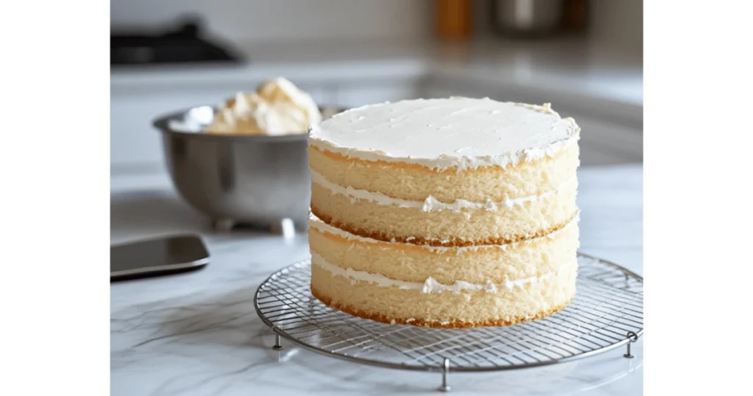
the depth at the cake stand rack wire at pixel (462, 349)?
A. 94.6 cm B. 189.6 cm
A
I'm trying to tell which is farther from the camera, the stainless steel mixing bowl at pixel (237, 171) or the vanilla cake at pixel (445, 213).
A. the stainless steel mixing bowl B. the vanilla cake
A
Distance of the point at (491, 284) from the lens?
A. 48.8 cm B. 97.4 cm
B
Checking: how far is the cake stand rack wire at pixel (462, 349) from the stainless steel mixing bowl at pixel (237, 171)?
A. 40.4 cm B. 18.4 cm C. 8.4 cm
A
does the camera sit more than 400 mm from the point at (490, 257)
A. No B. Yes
B
